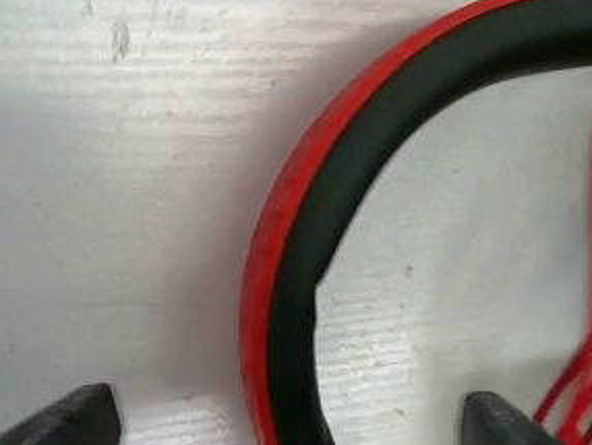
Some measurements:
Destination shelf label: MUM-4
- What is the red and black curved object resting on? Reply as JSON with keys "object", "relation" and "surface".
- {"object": "red and black curved object", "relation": "on", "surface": "white surface"}
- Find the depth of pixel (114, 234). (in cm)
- 19.8 cm
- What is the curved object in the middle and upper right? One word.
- Headphones
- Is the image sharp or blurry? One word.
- Blurry
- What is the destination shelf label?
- MUM-4
